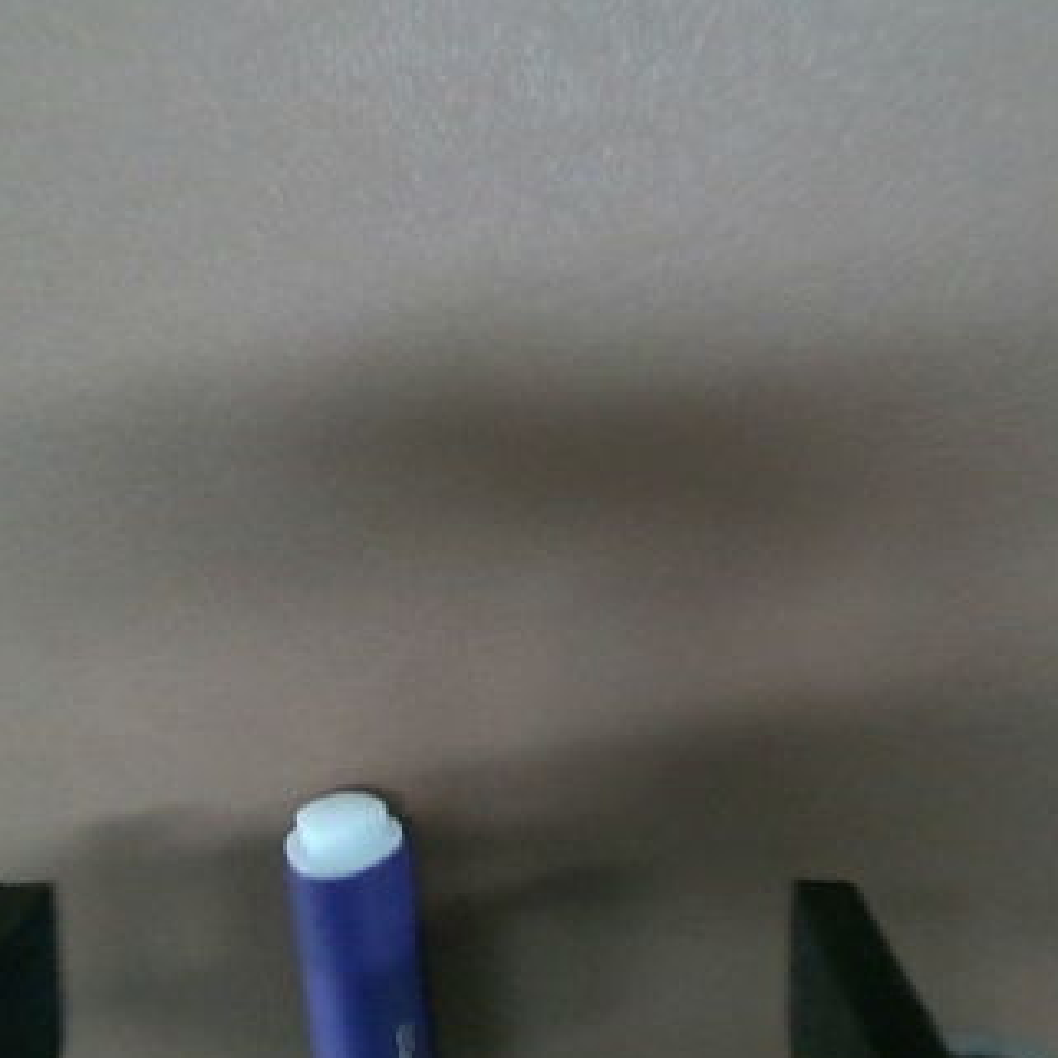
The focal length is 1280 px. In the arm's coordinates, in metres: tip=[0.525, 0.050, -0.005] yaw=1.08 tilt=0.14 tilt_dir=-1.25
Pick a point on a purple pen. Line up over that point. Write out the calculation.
Purple pen: pixel (367, 1026)
Spot straight below the gripper: (424, 915)
Offset right in the picture ≈ -0.005 m
Offset up in the picture ≈ -0.007 m
Picture right, in the arm's axes = (cos(yaw), sin(yaw)) = (cos(1.08), sin(1.08)) = (0.471, 0.882)
Picture up, in the arm's axes = (-sin(yaw), cos(yaw)) = (-0.882, 0.471)
Move = offset right * picture right + offset up * picture up = -0.005 * (0.471, 0.882) + (-0.007) * (-0.882, 0.471) = (0.004, -0.008) m
New position = tip + move = (0.525, 0.050) + (0.004, -0.008) = (0.529, 0.042) m
Length of the move = sqrt(0.004^2 + (-0.008)^2) = 0.009 m
Lined up before moving (within 0.02 m)? 0.009 < 0.02, so yes
